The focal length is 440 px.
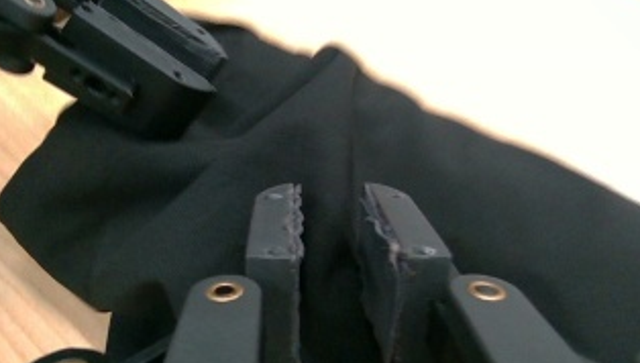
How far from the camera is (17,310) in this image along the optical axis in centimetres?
16.4

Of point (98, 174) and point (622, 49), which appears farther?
point (622, 49)

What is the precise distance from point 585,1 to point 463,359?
0.31 metres

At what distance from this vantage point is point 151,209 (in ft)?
0.40

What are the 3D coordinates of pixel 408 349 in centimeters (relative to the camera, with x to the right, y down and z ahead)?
(1.6, 3.0, 8.0)

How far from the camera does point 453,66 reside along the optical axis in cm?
25.5

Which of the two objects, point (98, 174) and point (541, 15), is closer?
point (98, 174)

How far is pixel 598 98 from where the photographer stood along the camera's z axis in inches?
9.33

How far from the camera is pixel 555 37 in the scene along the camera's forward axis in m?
0.27

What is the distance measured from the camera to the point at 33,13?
108mm

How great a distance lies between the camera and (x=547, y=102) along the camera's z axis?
235mm

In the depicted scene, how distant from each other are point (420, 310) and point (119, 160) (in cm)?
8.3

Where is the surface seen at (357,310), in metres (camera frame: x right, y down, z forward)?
(0.009, 0.030, 0.101)

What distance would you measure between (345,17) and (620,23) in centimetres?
16.4

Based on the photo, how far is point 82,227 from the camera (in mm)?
119

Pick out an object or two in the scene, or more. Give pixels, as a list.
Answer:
- cloth [522,217]

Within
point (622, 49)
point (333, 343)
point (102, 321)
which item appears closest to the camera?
point (333, 343)

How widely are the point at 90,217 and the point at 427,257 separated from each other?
92 mm
